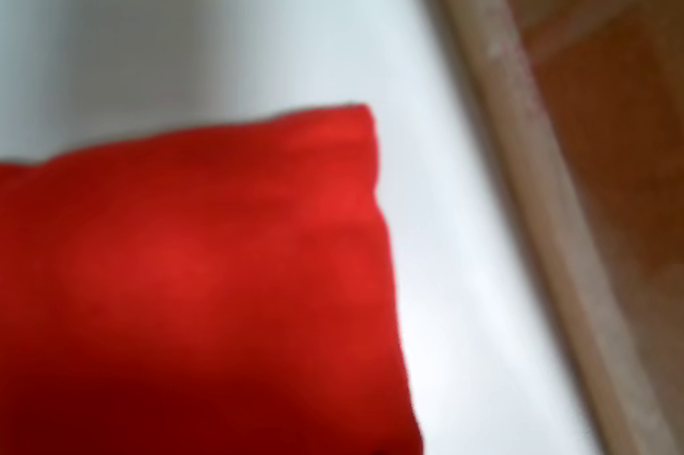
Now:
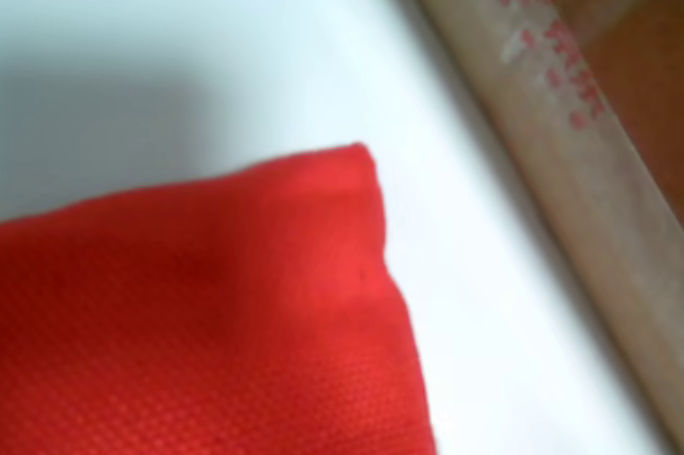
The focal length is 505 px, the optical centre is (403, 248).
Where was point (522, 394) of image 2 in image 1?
[468, 315]
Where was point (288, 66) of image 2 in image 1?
[323, 32]
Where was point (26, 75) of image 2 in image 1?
[124, 17]
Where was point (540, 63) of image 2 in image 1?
[510, 67]
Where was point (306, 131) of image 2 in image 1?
[331, 88]
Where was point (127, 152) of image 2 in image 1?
[194, 87]
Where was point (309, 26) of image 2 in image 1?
[344, 1]
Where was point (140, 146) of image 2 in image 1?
[204, 84]
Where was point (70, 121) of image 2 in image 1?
[154, 58]
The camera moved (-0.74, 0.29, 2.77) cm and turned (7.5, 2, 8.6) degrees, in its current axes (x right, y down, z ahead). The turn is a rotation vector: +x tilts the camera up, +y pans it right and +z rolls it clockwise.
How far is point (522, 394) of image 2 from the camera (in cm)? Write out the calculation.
In image 1: (468, 315)
Lens distortion: small
Without the rotation = (468, 315) rotated by (-7.5, -2, -8.6) degrees = (466, 374)
Shift in x = 466 - 522 = -56 px
Pixels from centre = 466 - 403 = 63 px
Depth = (focal length · move right - pixels from centre · move ahead) / shift = (505 · (-0.74) - 63 · 2.77) / (-56) = (-373.7 - 174.51) / (-56) = -548.21 / (-56) = 9.8 cm
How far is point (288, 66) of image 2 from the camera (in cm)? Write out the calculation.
In image 1: (323, 32)
Lens distortion: small
Without the rotation = (323, 32) rotated by (-7.5, -2, -8.6) degrees = (283, 120)
Shift in y = 120 - 66 = 54 px
Pixels from centre = 120 - 248 = -128 px
Depth = (focal length · move down - pixels from centre · move ahead) / shift = (505 · 0.29 - (-128) · 2.77) / 54 = (146.45 - (-354.56)) / 54 = 501.01 / 54 = 9.3 cm
